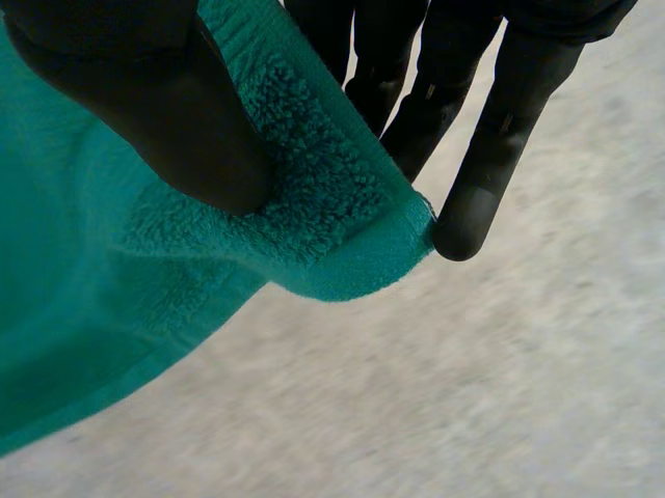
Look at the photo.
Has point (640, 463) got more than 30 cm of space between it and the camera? yes
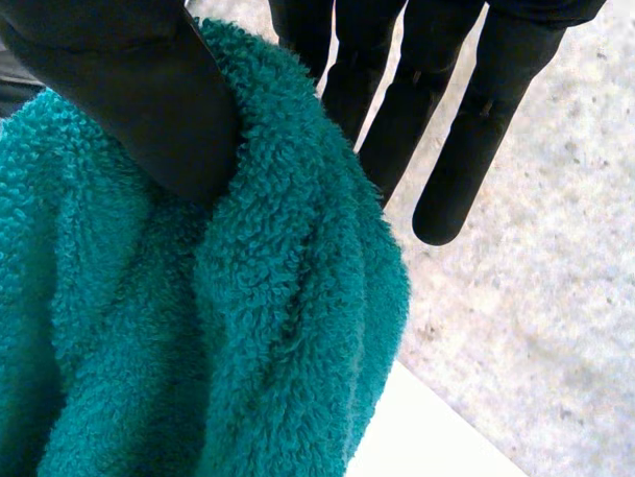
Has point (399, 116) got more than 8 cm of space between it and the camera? yes
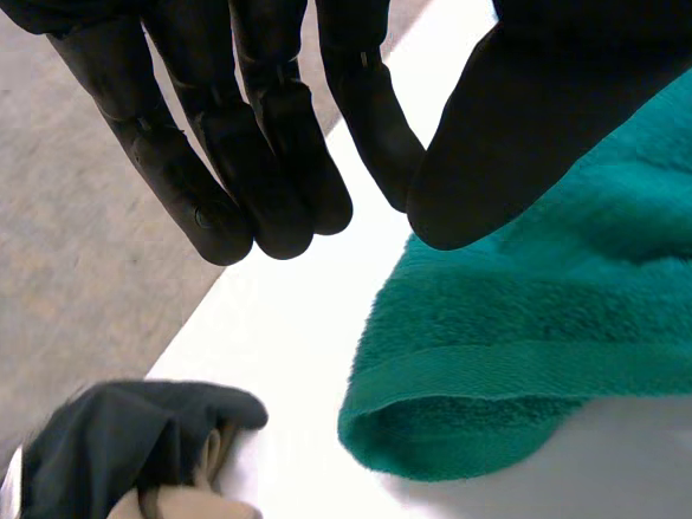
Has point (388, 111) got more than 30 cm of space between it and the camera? no
